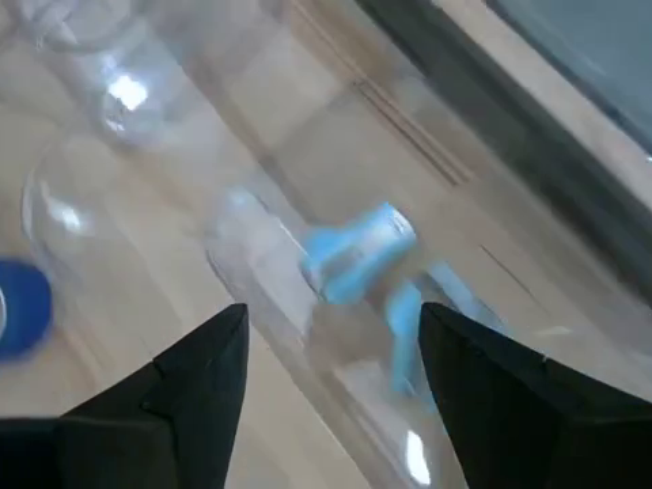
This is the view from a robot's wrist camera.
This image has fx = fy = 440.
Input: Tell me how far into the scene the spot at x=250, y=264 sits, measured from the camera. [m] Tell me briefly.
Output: Approximately 0.232 meters.
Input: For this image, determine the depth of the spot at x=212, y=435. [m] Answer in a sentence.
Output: I'd estimate 0.074 meters.
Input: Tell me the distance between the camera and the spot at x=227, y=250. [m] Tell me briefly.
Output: Roughly 0.235 meters from the viewpoint.
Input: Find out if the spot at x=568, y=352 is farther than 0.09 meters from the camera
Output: Yep.
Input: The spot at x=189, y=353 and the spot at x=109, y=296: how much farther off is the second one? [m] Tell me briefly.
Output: Just about 0.168 meters.
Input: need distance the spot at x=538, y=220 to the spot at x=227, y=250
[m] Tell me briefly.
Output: roughly 0.156 meters
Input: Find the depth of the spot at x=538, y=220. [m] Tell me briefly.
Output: 0.213 meters from the camera.
